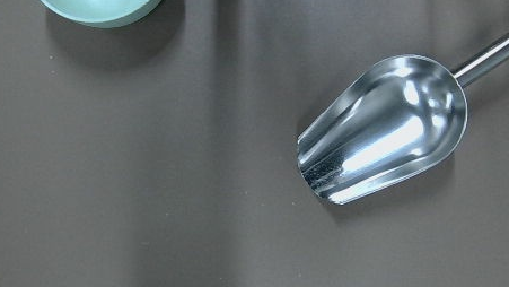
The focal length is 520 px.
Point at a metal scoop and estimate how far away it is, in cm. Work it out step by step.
Location: (397, 121)
Edge pixels: (410, 55), (455, 146)
Span in pixels = √((455 - 410)² + (146 - 55)²) = 102 px
Physical span ≈ 8.4 cm
Distance = focal length × physical span / span in pixels = 520 × 8.4 / 102 = 42.8 cm
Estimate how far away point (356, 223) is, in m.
0.463
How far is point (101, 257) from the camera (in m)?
0.475
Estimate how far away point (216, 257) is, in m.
0.468
